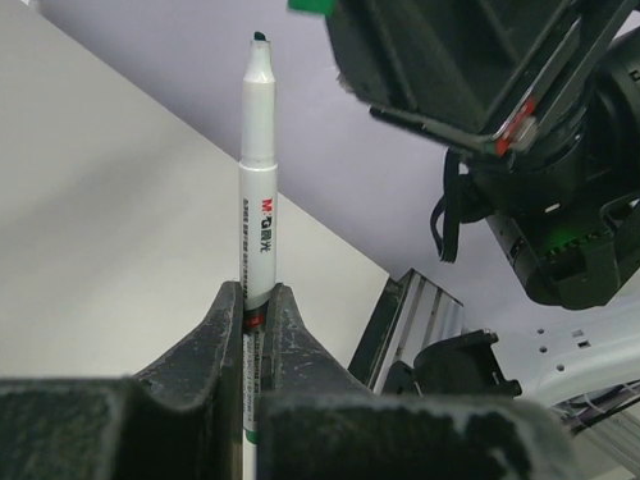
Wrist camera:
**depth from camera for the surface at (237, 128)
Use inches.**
~28.9 inches

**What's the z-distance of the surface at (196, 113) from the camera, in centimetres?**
~74.5 centimetres

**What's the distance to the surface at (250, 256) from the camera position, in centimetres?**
~13.4 centimetres

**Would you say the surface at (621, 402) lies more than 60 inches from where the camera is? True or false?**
False

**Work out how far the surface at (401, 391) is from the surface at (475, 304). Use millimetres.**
~245 millimetres

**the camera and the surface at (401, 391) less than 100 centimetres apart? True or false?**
True

